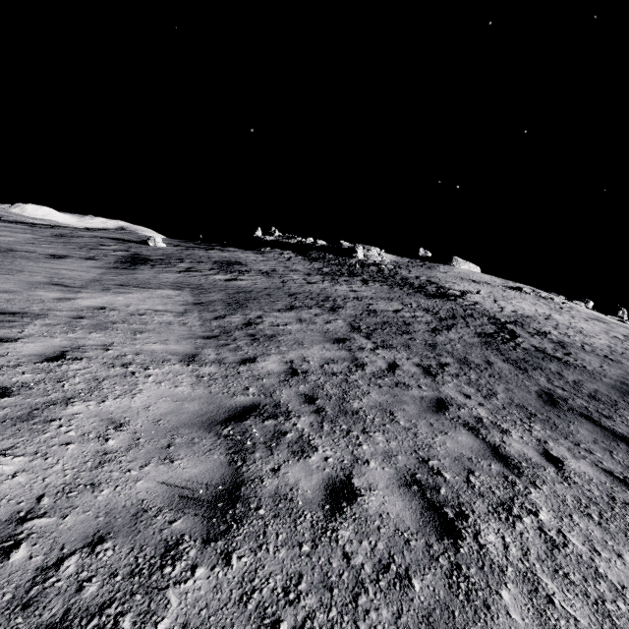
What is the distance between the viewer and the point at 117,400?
13.8ft

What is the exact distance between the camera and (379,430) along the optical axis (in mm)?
4855

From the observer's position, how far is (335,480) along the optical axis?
3.52m

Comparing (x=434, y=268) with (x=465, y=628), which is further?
(x=434, y=268)

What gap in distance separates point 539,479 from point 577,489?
0.54 metres

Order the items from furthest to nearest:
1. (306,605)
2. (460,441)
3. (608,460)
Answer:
(608,460), (460,441), (306,605)

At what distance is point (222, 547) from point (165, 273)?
16940mm

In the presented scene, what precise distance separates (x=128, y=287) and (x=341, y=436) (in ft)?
36.2

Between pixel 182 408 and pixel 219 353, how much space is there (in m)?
2.82

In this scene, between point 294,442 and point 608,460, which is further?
point 608,460

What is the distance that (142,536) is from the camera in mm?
2412

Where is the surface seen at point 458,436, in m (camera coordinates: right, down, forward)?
(2.35, 2.00, 5.14)

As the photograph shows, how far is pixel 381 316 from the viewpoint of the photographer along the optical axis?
14844 millimetres

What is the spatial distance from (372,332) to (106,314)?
8.64 meters

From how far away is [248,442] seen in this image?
3.84 m

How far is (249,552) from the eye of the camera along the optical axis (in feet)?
8.04

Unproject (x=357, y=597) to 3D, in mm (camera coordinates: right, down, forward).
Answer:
(309, 2041, 2271)

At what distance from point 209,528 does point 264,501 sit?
566 millimetres

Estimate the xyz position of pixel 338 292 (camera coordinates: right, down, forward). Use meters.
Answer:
(1.48, -1.35, 19.27)

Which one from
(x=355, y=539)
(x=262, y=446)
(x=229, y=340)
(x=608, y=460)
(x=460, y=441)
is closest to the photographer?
(x=355, y=539)

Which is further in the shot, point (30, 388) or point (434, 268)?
point (434, 268)

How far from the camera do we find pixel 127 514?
8.44 ft

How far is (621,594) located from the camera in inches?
110
